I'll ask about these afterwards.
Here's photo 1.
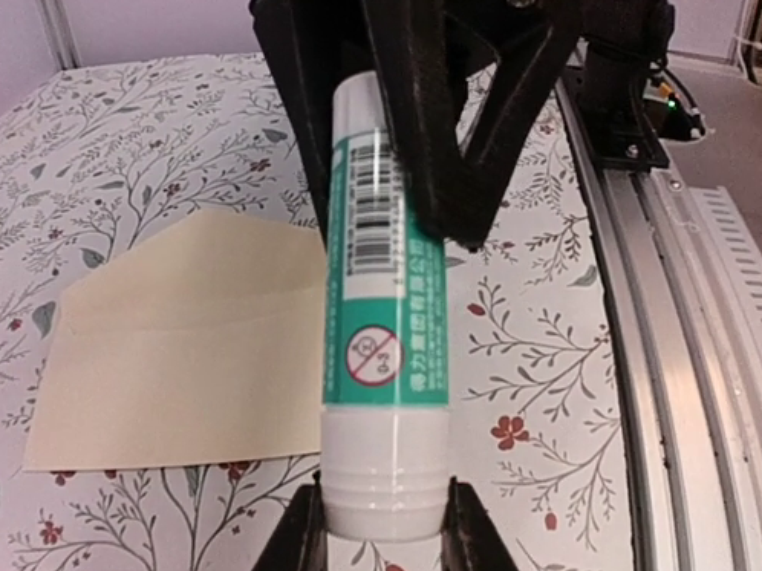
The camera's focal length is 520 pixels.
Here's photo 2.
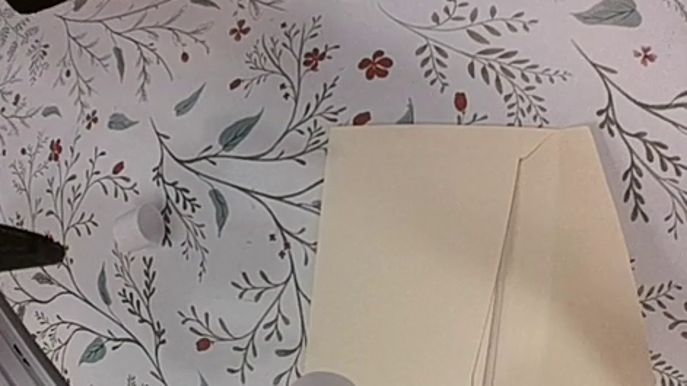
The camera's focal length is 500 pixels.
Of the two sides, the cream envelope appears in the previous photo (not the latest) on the left.
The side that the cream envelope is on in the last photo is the right.
